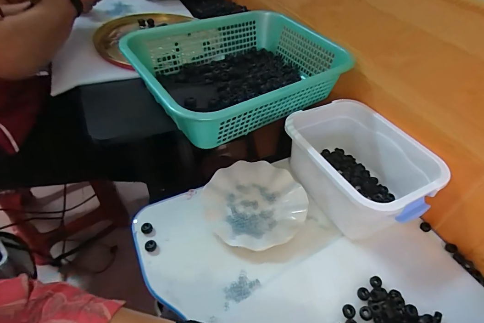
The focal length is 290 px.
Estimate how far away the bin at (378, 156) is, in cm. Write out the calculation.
Opposite edges: (286, 118), (420, 216)
Actual span ≈ 30.7 cm
Apparent span = √((420 − 286)² + (216 − 118)²) = 166 px
Distance from the camera = focal length × actual span / apparent span = 290 × 30.7 / 166 = 53.6 cm
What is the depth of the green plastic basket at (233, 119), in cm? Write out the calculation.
Opposite edges: (168, 115), (334, 42)
Actual span ≈ 36.4 cm
Apparent span = √((334 − 168)² + (115 − 42)²) = 181 px
Distance from the camera = focal length × actual span / apparent span = 290 × 36.4 / 181 = 58.3 cm
